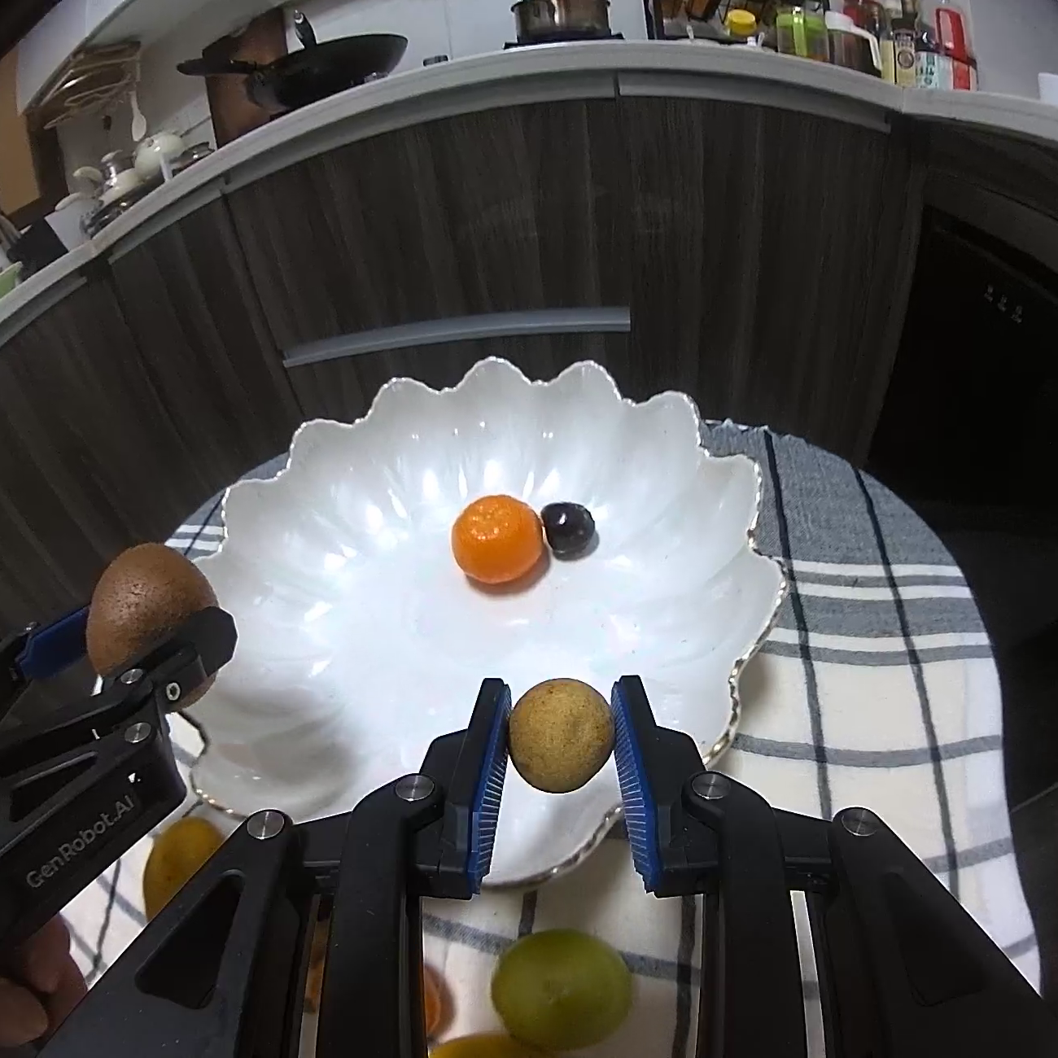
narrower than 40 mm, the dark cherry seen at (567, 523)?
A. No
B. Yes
B
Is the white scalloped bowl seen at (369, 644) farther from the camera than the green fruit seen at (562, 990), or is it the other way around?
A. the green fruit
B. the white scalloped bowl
B
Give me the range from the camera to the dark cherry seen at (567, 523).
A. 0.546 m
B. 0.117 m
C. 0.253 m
C
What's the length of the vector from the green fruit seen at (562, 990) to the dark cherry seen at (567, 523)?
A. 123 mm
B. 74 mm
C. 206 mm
C
